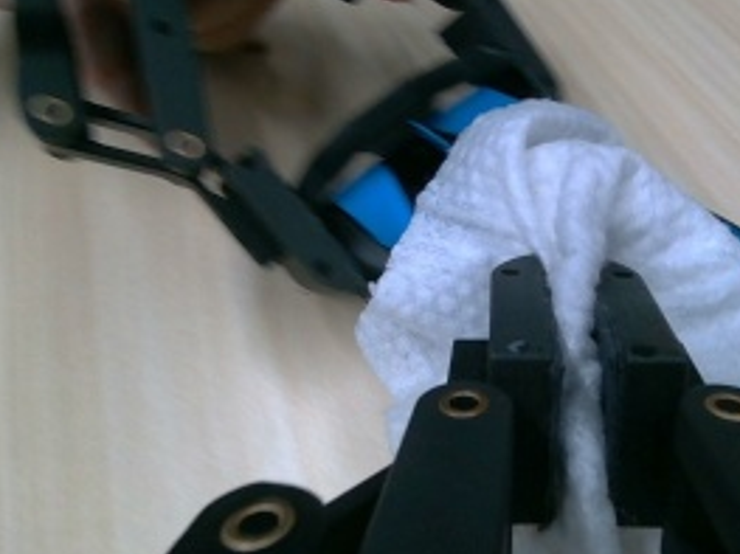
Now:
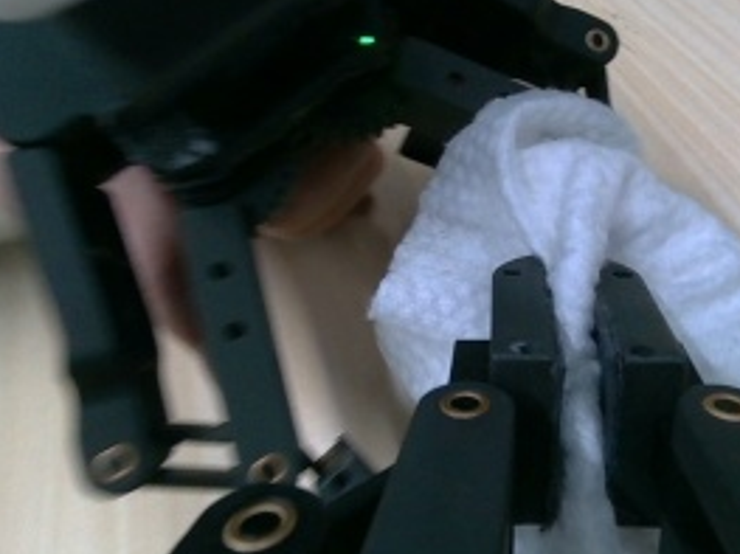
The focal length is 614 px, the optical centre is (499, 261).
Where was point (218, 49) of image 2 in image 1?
out of view
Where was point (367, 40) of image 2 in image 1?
out of view
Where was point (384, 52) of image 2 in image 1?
out of view
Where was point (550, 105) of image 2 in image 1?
moved
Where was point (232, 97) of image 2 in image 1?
out of view
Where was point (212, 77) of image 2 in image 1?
out of view
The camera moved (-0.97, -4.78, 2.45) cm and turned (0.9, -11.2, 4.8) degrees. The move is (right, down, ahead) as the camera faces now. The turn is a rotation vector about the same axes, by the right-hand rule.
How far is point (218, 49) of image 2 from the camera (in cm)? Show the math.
Match in image 1: out of view, so can't triangulate
Depth by eye ≈ 9.8 cm
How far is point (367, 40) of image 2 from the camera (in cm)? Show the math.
Match in image 1: out of view, so can't triangulate
Depth by eye ≈ 11.5 cm
